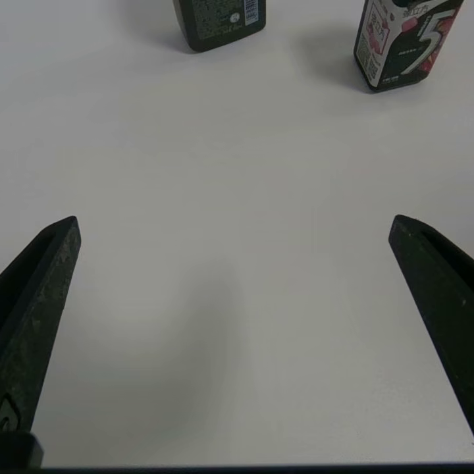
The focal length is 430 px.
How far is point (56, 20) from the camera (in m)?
0.369
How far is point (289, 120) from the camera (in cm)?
29.3
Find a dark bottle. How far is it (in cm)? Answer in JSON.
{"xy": [403, 27], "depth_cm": 23.7}
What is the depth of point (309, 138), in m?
0.285
